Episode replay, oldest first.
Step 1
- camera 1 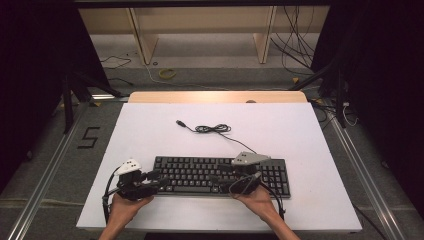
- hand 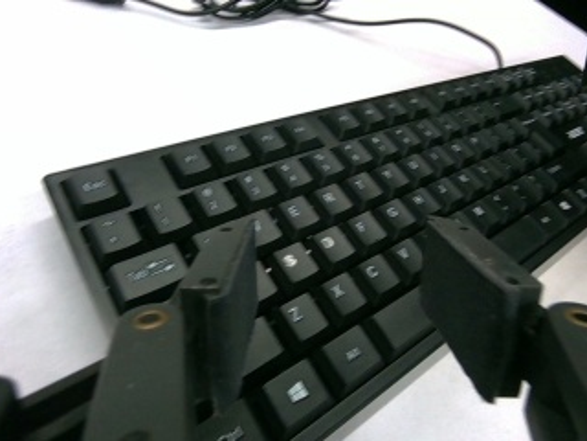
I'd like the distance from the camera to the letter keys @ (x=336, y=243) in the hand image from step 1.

16 cm

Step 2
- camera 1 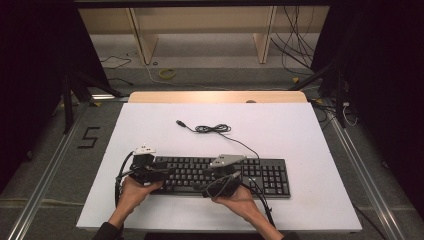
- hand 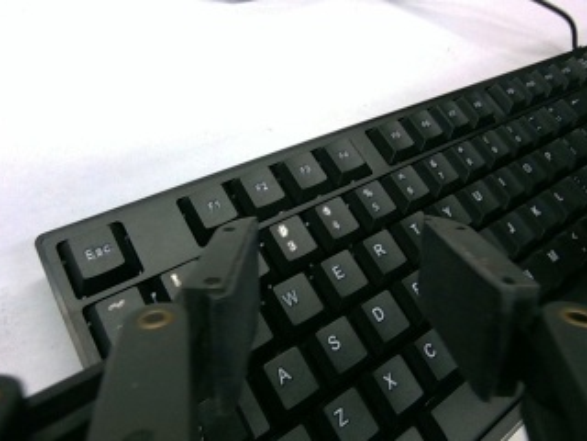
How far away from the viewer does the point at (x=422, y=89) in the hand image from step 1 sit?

25 cm

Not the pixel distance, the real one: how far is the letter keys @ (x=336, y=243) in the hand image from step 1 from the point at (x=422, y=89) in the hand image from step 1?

15 cm

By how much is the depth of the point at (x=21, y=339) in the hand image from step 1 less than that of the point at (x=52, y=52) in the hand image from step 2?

5 cm

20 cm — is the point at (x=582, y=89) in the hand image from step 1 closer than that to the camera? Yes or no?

No

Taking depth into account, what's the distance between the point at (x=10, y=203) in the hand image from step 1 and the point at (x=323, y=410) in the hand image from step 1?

14 cm

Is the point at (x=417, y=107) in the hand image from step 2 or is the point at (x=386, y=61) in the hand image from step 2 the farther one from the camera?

The point at (x=386, y=61) in the hand image from step 2

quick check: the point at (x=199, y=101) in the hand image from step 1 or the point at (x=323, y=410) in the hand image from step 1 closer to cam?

The point at (x=323, y=410) in the hand image from step 1

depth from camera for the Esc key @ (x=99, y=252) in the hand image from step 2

12 cm

